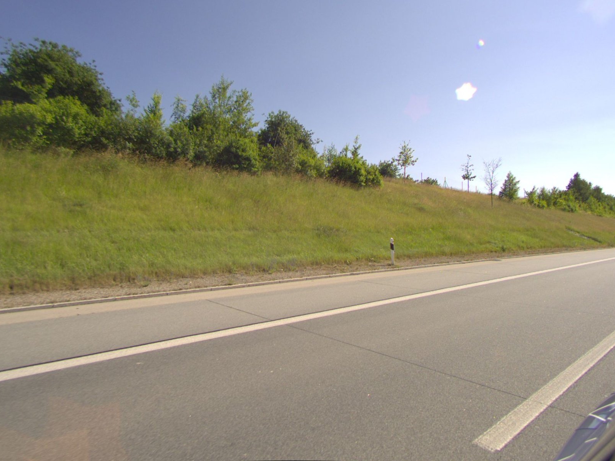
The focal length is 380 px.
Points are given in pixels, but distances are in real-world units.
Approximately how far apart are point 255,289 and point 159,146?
12.2 meters

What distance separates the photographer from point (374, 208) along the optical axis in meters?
24.4

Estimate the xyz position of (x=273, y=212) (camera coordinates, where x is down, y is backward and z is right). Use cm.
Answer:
(-79, -1719, -154)

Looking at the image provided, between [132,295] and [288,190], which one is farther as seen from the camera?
[288,190]

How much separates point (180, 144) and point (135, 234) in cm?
942

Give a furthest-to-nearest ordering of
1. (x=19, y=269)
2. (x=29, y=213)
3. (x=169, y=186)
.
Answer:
(x=169, y=186)
(x=29, y=213)
(x=19, y=269)

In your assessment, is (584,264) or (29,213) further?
(584,264)

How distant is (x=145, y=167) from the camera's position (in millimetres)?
16825

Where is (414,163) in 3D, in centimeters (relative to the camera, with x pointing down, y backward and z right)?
(-701, -4147, 1149)

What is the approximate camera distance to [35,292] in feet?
26.7

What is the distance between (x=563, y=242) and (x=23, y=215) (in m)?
38.5

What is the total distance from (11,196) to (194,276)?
6.25 m

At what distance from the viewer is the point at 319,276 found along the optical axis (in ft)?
41.0

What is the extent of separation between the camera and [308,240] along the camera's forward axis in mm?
16293

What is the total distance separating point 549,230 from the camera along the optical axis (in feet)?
125

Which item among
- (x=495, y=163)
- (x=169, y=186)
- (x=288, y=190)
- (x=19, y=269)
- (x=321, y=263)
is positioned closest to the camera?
(x=19, y=269)

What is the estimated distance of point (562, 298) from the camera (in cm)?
857

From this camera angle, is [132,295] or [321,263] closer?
[132,295]

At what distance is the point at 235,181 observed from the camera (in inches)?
753

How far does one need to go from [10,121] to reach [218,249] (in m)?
10.1

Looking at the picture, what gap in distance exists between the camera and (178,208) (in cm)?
1471

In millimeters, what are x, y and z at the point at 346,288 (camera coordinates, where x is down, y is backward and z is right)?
(1408, -9705, 985)

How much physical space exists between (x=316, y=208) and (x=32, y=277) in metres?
14.0
